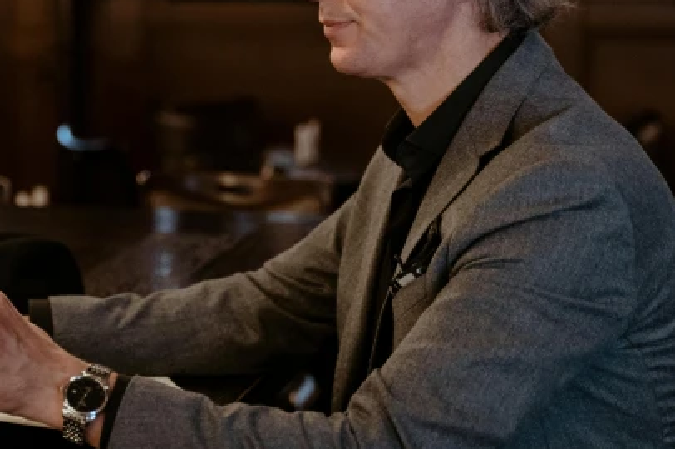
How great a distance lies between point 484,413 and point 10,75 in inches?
238

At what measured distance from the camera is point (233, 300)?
2.03m

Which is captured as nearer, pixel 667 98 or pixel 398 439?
pixel 398 439

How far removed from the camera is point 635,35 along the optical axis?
6682mm

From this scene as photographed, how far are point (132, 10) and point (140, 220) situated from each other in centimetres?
423

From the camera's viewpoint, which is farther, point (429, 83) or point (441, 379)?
point (429, 83)

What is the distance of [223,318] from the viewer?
2.00m

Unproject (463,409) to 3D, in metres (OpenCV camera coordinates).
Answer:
(0.12, 0.18, 1.44)

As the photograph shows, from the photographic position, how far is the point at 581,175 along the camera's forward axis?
1.56 m

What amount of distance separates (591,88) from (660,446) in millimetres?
5289

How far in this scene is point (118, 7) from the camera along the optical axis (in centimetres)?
711

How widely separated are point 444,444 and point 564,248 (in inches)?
9.2

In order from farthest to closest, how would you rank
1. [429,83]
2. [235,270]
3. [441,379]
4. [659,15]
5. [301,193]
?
[659,15] → [301,193] → [235,270] → [429,83] → [441,379]

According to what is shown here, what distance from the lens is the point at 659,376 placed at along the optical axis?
1.65 m

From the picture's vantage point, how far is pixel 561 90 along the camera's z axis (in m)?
1.72

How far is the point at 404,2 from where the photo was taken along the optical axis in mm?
1709

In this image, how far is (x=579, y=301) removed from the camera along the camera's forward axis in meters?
1.50

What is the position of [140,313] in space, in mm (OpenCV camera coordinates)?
(-259, 117, 1969)

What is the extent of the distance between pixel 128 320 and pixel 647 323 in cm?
69

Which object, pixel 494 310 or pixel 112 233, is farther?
pixel 112 233

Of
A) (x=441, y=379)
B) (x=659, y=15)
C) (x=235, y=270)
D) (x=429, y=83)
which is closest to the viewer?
(x=441, y=379)

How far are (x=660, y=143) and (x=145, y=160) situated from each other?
2.65 metres

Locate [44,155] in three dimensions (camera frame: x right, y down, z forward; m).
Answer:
(-1.43, -0.33, 7.23)
